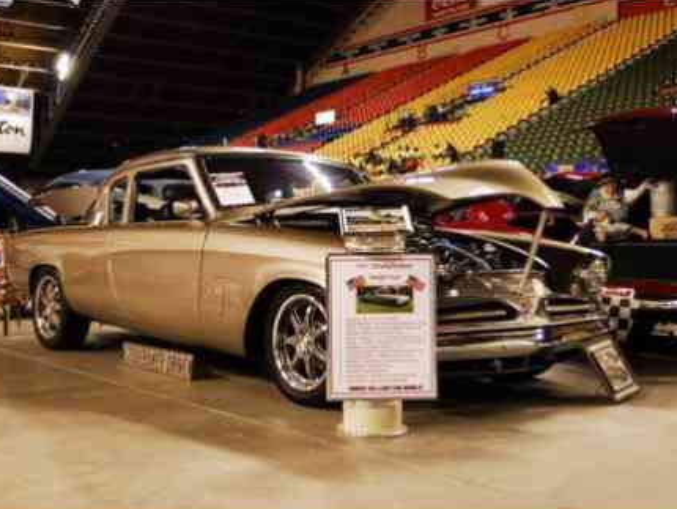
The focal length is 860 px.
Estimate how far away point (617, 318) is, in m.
5.91
